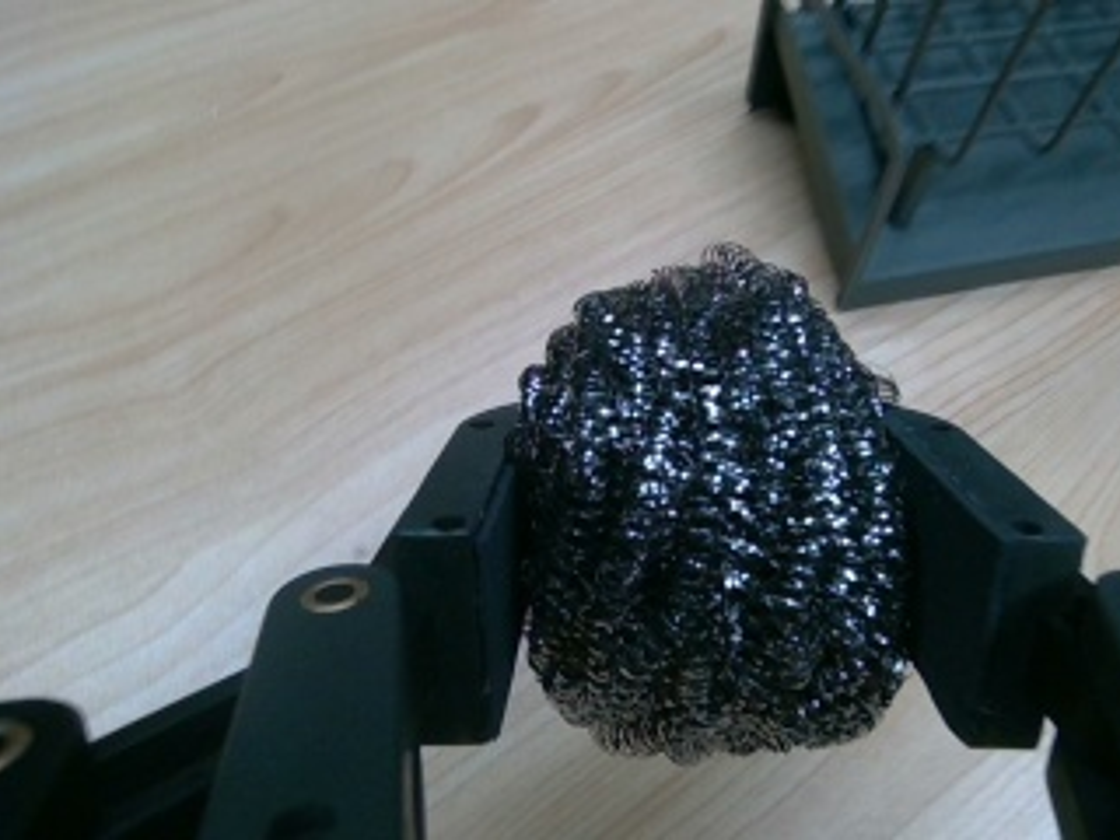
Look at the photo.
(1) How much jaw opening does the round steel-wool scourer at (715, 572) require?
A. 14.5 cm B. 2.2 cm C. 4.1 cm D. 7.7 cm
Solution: C
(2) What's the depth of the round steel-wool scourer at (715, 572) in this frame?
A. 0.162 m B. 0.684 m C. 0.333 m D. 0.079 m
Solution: D
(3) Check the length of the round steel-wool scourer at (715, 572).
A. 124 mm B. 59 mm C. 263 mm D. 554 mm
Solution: B
